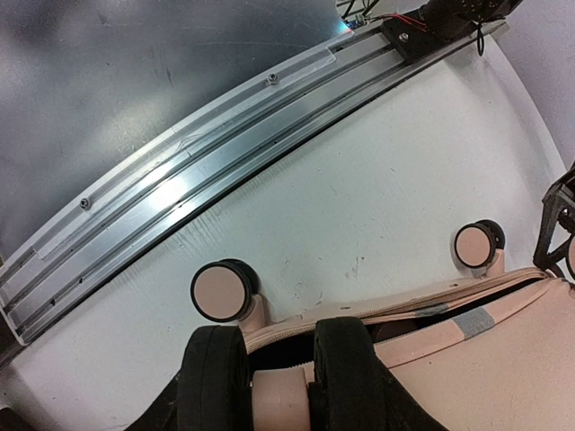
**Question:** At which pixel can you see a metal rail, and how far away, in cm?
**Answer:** (181, 198), 29.9 cm

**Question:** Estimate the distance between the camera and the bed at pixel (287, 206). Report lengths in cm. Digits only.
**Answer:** not in the image

